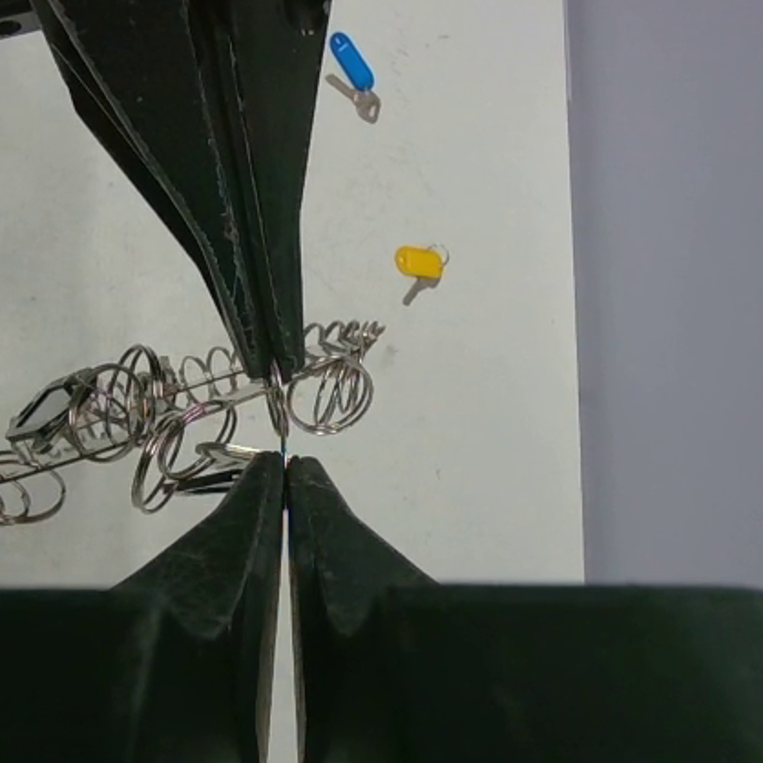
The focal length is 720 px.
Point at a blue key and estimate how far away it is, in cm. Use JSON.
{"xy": [345, 52], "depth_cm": 54.1}
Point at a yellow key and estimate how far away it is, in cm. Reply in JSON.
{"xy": [415, 261], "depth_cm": 57.2}
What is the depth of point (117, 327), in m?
0.407
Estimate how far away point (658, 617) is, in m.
0.033
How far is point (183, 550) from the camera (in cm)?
9.3
